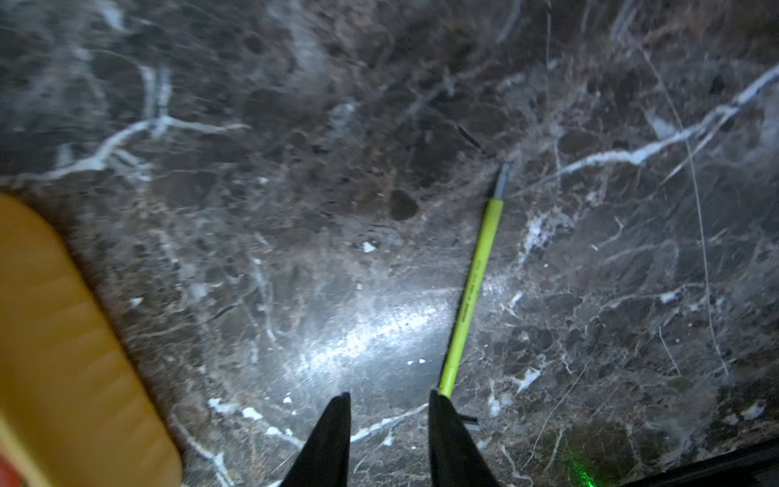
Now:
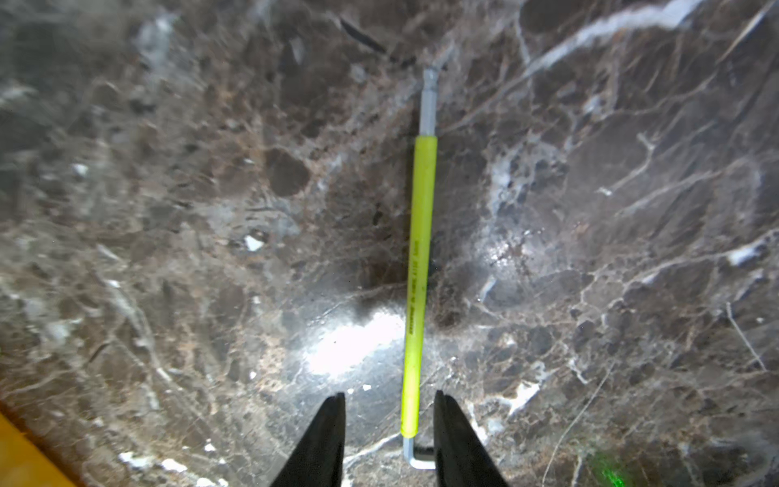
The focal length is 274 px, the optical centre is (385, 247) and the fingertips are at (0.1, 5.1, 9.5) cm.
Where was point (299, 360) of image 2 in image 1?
[378, 334]
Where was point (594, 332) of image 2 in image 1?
[579, 337]
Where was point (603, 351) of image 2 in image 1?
[583, 351]
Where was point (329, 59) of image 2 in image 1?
[446, 145]
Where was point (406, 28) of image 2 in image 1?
[494, 137]
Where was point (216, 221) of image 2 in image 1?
[347, 229]
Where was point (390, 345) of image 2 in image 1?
[445, 331]
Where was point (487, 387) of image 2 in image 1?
[505, 369]
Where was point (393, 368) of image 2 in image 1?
[444, 348]
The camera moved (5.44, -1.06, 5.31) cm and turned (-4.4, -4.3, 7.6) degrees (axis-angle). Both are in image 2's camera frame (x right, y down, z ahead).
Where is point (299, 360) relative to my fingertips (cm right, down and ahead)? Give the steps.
Match in image 1: (378, 334)
Lens distortion: small
With the camera's turn undone = (378, 334) rotated by (4.4, 4.3, -7.6) degrees = (408, 310)
Shift in x = 408 − 299 = 109 px
Pixels from centre = 408 − 385 = 23 px
Depth = (focal length × move right − pixels from centre × move ahead) / shift = (274 × 5.44 − 23 × 5.31) / 109 = (1490.56 − 122.13) / 109 = 1368.43 / 109 = 12.6 cm
Right of the camera ≈ -4.0 cm
Down from the camera ≈ 4.8 cm
Offset = (right, down, depth) − fingertips = (-4.0, 4.8, 12.6) − (0.1, 5.1, 9.5) = (-4.1, -0.3, 3.1) cm
Between the fingers? no
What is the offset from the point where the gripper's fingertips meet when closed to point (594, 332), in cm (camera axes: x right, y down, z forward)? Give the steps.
Match in image 1: (579, 337)
Lens distortion: small, but non-square pixels can throw off triangulation
Depth ≈ 11.3 cm
Right of the camera ≈ 8.6 cm
Down from the camera ≈ 3.3 cm
Offset = (right, down, depth) − fingertips = (8.6, 3.3, 11.3) − (0.1, 5.1, 9.5) = (8.5, -1.8, 1.8) cm
Between the fingers? no
